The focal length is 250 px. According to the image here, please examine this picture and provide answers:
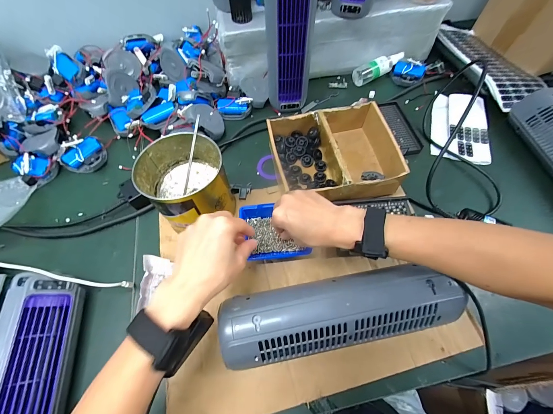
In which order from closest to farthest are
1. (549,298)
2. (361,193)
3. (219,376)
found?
(549,298)
(219,376)
(361,193)

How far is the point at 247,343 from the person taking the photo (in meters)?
0.285

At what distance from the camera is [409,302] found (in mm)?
303

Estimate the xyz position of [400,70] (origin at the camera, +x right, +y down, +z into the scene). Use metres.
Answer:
(0.297, -0.327, 0.604)

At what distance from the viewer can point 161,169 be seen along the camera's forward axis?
1.324 ft

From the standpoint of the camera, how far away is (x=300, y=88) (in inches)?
20.54

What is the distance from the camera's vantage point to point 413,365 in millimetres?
340

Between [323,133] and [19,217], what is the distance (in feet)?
1.825

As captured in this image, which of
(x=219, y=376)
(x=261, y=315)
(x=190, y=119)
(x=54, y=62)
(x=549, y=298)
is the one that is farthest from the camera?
(x=54, y=62)

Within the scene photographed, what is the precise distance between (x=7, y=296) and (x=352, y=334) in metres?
0.443

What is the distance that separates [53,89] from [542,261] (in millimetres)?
830

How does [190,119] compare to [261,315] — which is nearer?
[261,315]

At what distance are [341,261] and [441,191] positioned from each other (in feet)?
0.804

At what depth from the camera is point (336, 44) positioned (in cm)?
57.5

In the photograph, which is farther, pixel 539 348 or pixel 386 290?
pixel 539 348

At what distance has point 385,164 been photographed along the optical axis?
459 millimetres

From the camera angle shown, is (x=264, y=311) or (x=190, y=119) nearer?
(x=264, y=311)

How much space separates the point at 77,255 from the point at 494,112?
0.848m

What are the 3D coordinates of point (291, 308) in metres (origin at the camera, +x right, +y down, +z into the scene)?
(0.018, 0.119, 0.295)

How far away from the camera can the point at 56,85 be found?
0.544 metres

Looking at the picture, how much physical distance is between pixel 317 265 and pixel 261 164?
22.4cm

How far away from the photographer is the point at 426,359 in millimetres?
339

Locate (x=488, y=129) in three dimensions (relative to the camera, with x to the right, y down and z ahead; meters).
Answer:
(0.442, -0.161, 0.526)
